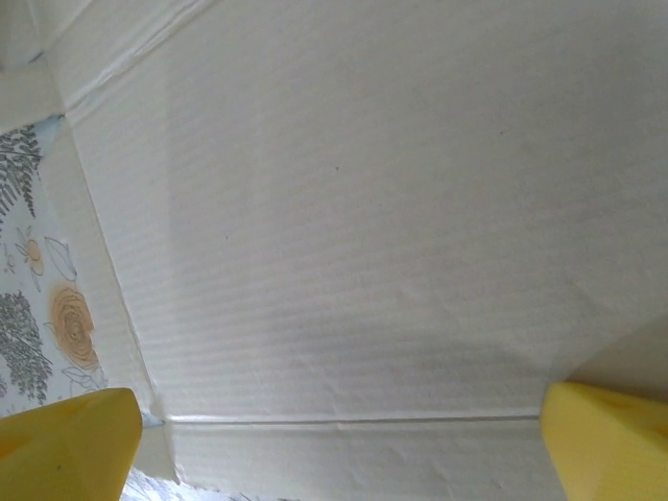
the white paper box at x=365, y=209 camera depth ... 10.7 centimetres
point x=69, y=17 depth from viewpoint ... 15.1 centimetres
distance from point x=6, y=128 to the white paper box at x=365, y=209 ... 18.2 centimetres
